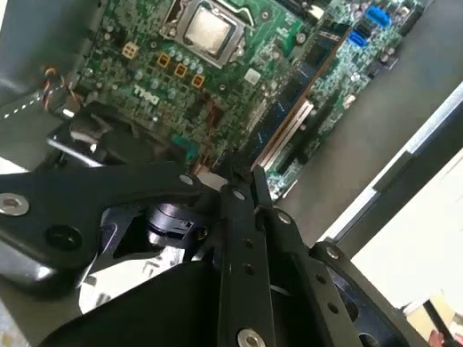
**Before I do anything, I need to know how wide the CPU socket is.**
Approximately 2.0 inches

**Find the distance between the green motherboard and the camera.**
Approximately 13.5 inches

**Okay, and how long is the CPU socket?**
Approximately 2.8 inches

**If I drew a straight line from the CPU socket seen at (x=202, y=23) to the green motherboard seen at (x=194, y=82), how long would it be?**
Approximately 2.1 inches

